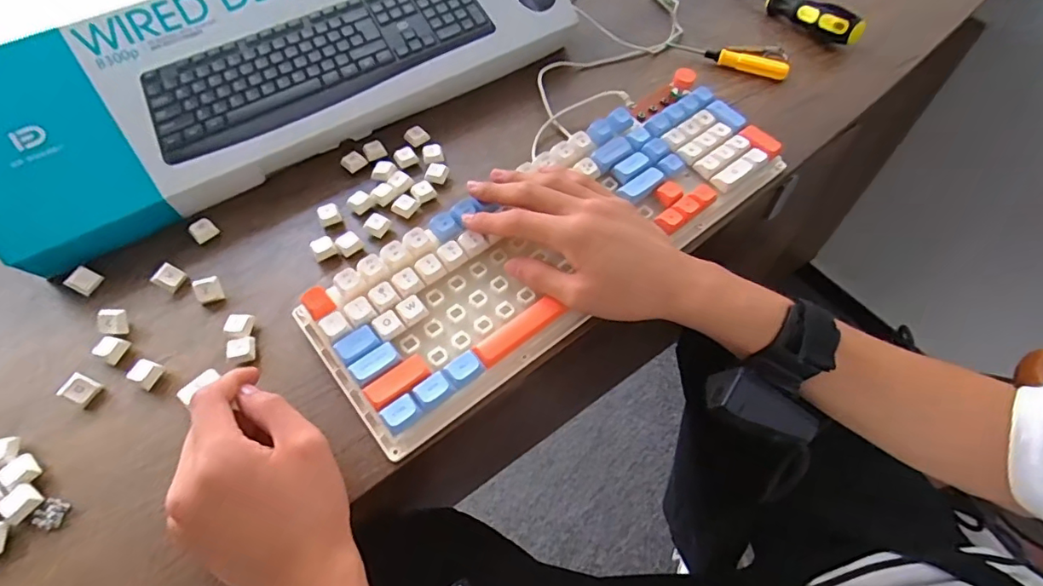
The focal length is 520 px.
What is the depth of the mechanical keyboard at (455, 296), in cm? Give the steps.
Edges: (340, 387), (745, 116)
Actual span ≈ 37.8 cm
Span in the image = √((745 − 340)² + (387 − 116)²) = 487 px
Distance = focal length × actual span / span in the image = 520 × 37.8 / 487 = 40.4 cm
